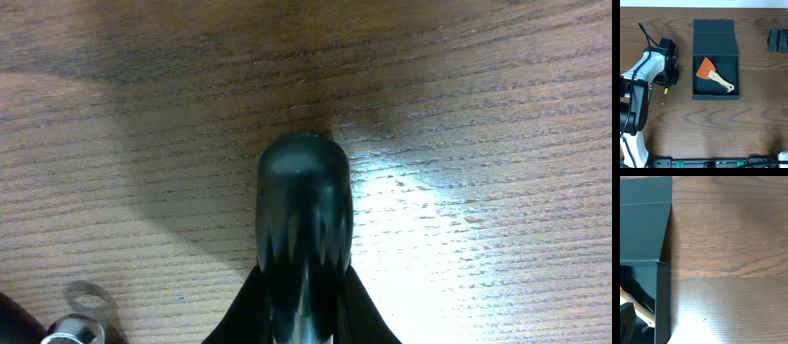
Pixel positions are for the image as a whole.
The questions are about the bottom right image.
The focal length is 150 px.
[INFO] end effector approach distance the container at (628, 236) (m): 0.264
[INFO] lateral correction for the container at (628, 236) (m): left 0.181
